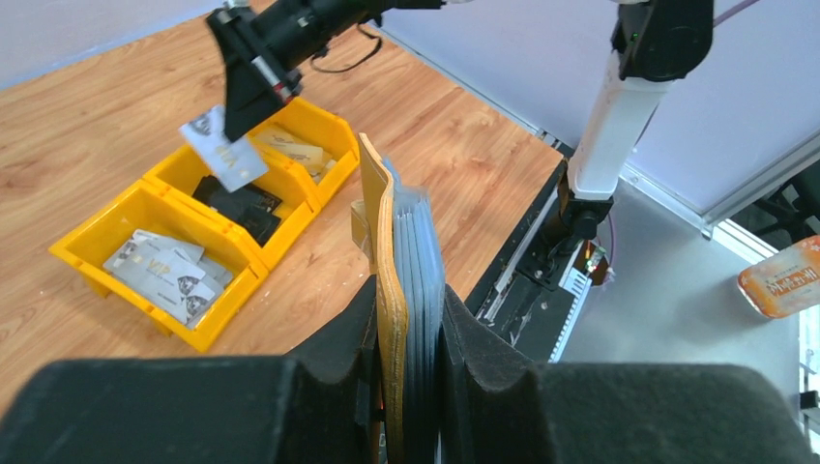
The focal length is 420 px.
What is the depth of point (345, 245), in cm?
60.2
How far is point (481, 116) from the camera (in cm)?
83.5
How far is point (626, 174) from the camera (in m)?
0.86
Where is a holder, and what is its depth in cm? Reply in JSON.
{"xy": [387, 232], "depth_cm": 11.1}
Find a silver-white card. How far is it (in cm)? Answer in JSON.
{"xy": [224, 150], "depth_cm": 45.2}
